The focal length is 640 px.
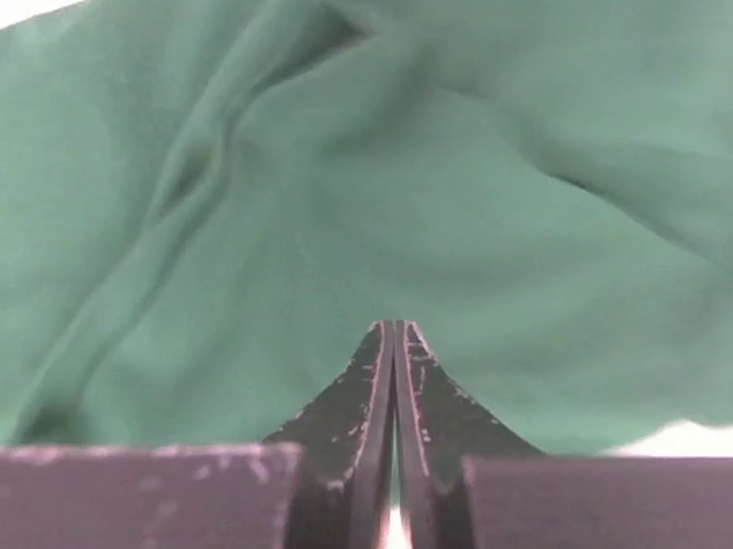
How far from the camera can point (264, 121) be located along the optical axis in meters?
0.205

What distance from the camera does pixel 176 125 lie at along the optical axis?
216 mm

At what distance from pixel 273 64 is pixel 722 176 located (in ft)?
0.535

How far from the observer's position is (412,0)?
0.196m

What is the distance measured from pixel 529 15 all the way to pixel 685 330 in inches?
5.28

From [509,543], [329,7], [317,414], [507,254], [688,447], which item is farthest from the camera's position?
[688,447]

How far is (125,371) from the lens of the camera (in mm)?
223

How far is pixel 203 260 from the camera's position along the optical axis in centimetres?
21.7

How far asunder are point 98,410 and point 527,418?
16.3cm

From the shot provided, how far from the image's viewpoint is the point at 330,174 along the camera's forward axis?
215 millimetres

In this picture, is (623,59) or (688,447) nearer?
(623,59)

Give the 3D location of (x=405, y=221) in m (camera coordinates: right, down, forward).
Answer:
(0.014, -0.018, 0.219)

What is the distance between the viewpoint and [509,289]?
0.226m

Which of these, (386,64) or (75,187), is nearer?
(386,64)

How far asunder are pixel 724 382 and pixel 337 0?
20.3cm

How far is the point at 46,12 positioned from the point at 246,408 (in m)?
0.150

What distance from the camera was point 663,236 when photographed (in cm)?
22.9

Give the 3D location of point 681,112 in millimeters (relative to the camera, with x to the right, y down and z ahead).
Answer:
(112, -57, 217)

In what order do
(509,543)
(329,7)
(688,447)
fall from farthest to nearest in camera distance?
(688,447), (329,7), (509,543)

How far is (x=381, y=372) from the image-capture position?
4.34 inches

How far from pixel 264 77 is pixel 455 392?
13.8cm

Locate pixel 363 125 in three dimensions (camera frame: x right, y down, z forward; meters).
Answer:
(-0.001, -0.049, 0.207)

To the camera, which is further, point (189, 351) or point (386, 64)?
point (189, 351)
